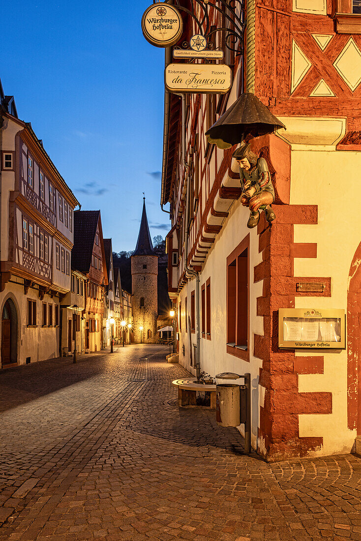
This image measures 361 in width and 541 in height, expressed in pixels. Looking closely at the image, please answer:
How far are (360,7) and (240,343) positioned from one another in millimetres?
4790

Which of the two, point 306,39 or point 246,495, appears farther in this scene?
point 306,39

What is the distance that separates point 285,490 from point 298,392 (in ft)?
3.61

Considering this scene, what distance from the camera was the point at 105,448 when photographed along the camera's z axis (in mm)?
5758

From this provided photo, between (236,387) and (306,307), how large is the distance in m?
1.22

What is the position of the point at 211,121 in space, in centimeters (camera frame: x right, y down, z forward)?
(56, -271, 799)

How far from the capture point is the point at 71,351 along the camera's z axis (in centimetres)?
3014

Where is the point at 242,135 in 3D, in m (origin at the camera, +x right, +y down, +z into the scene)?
(0.68, -1.49, 4.84)

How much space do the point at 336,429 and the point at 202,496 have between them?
1.75 meters

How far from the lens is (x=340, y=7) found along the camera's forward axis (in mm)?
4980

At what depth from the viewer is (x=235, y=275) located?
7.95 metres

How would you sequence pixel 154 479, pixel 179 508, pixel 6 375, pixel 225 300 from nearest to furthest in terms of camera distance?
1. pixel 179 508
2. pixel 154 479
3. pixel 225 300
4. pixel 6 375

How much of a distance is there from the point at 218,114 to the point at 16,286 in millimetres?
15292

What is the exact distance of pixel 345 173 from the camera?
501 cm

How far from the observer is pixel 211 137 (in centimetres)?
502

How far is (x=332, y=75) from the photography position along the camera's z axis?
4.98 metres

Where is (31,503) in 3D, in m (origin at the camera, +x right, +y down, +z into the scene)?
(-1.34, 2.10, 3.97)

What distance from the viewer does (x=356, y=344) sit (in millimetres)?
4918

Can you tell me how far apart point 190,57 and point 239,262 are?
3.19 meters

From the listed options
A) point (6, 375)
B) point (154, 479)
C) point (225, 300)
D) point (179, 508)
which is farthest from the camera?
point (6, 375)

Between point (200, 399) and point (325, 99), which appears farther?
point (200, 399)

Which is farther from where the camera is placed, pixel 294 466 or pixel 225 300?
pixel 225 300

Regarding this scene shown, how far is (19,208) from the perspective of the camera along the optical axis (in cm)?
1822
